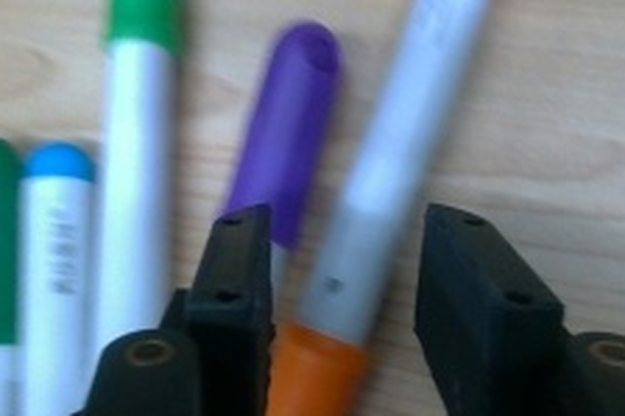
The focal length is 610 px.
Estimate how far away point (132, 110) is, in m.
0.131
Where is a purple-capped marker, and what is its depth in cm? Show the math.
Location: (302, 82)
Edge pixels: (248, 142), (315, 160)
Apparent size = √((315 − 248)² + (160 − 142)²) = 69 px
Actual size ≈ 1.4 cm
Depth = focal length × actual size / apparent size = 610 × 1.4 / 69 = 12.4 cm
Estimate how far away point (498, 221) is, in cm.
12.4
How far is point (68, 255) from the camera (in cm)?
12.8
